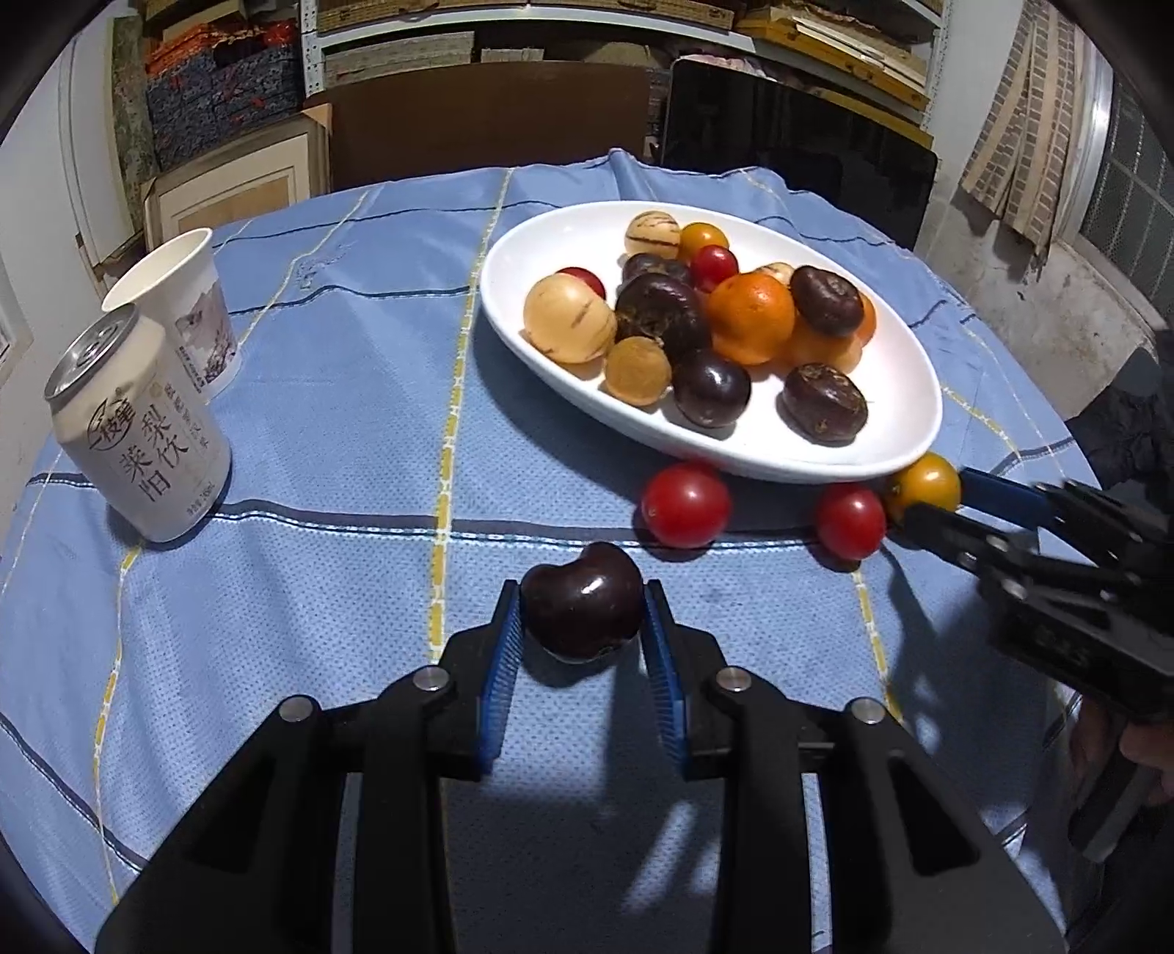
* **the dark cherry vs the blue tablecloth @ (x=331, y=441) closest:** the dark cherry
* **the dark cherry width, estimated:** 32 millimetres
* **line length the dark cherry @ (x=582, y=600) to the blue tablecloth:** 136 millimetres
